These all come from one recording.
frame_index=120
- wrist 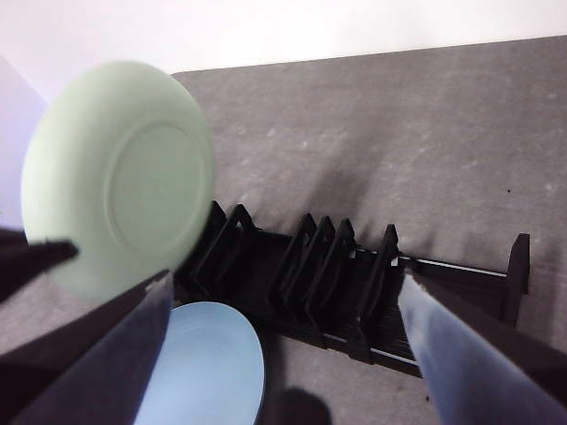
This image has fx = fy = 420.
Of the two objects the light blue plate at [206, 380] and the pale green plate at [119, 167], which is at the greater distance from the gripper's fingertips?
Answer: the light blue plate
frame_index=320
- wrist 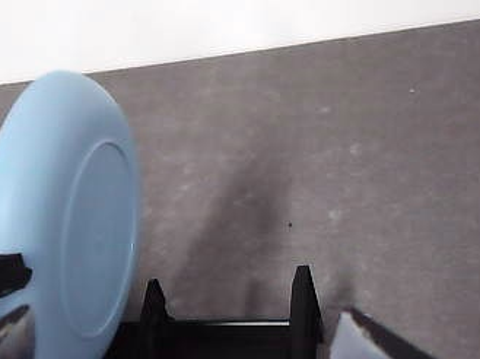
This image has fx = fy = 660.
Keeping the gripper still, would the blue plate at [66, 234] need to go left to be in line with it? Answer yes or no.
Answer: no
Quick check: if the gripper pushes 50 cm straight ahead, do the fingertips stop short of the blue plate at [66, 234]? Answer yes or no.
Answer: no
